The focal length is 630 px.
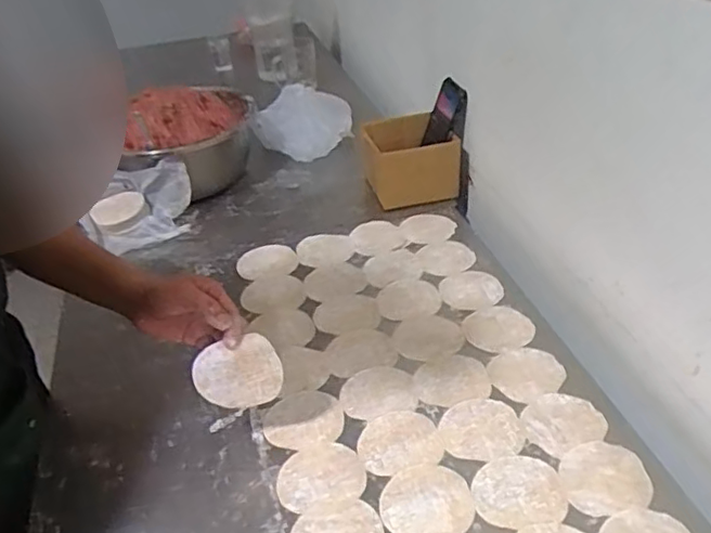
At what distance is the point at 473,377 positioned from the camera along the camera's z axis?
0.714 m

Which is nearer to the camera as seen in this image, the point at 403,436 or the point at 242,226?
the point at 403,436

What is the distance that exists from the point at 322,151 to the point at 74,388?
598mm

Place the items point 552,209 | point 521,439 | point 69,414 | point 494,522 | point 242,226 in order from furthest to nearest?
1. point 242,226
2. point 552,209
3. point 69,414
4. point 521,439
5. point 494,522

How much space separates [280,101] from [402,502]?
903mm

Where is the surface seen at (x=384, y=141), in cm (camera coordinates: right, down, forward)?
(4.9, -21.1, 107.6)

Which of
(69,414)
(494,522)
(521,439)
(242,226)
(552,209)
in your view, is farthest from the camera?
(242,226)

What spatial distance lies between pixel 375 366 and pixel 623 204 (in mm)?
331

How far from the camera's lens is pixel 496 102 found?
2.828ft

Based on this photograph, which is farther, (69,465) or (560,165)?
(560,165)

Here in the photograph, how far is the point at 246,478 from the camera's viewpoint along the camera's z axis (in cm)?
64.1

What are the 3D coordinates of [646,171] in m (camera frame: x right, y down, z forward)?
(0.297, -0.097, 0.636)

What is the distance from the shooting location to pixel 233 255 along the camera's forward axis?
0.959 meters

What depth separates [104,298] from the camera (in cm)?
67.0

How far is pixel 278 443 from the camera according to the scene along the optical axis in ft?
2.199

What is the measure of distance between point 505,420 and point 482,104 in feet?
1.511

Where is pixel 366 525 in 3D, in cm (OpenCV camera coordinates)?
(1.0, 24.2, 57.9)

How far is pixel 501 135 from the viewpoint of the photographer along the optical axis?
0.889 m

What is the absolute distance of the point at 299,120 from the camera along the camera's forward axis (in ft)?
4.018

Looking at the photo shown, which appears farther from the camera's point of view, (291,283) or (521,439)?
(291,283)

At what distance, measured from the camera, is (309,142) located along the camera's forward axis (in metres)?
1.205

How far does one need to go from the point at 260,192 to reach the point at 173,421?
0.511 m

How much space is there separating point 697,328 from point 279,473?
0.430 metres
